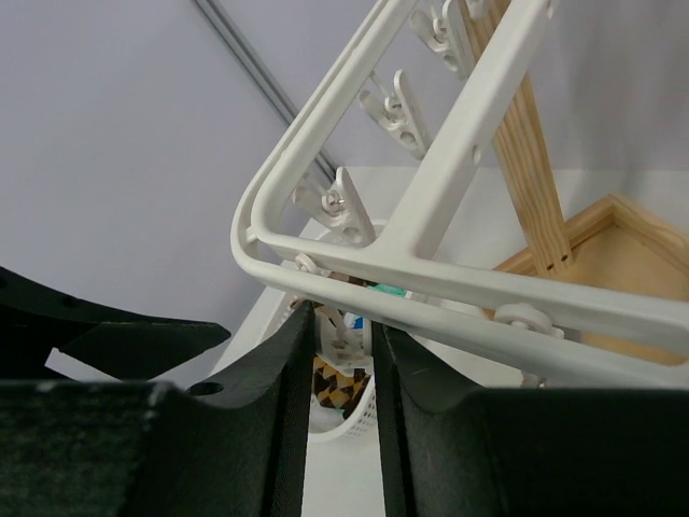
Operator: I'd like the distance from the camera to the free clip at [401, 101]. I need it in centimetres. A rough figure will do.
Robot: 23
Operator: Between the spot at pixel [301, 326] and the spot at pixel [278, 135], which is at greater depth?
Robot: spot at pixel [278, 135]
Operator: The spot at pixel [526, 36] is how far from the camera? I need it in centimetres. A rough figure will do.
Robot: 15
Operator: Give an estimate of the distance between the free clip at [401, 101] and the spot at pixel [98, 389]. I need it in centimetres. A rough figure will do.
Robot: 22
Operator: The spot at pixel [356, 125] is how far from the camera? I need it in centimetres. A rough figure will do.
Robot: 86
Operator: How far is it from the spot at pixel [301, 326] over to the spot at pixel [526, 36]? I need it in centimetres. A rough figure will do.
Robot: 13
